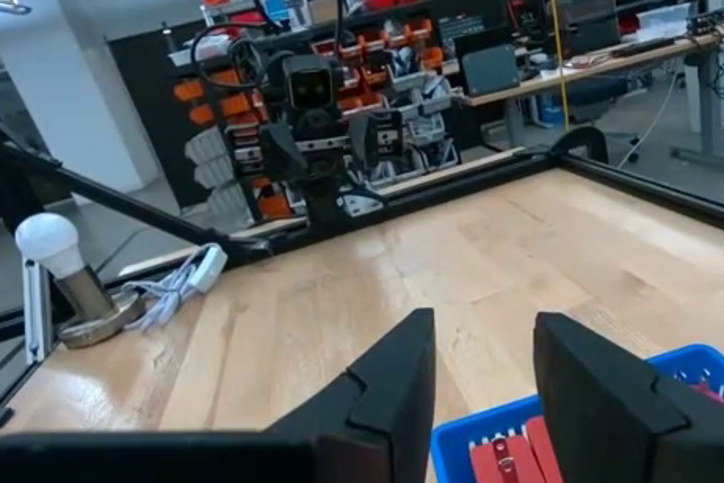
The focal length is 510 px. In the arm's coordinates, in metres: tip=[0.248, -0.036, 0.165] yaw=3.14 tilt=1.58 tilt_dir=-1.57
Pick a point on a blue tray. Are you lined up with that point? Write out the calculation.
Blue tray: at (693, 363)
Going straight down, the gripper lands: below the picture
Gap right in the picture ≈ 0.096 m
Gap up in the picture ≈ 0.122 m
Picture right, in the arm's axes = (cos(yaw), sin(yaw)) = (cos(3.14), sin(3.14)) = (-1.000, 0.002)
Picture up, in the arm's axes = (-sin(yaw), cos(yaw)) = (-0.002, -1.000)
Move = gap right * picture right + gap up * picture up = 0.096 * (-1.000, 0.002) + 0.122 * (-0.002, -1.000) = (-0.096, -0.122) m
Goal = tip + move = (0.248, -0.036) + (-0.096, -0.122) = (0.152, -0.158) m
Length of the move = sqrt((-0.096)^2 + (-0.122)^2) = 0.155 m
Lined up (within 0.02 m)? 0.155 >= 0.02, so no
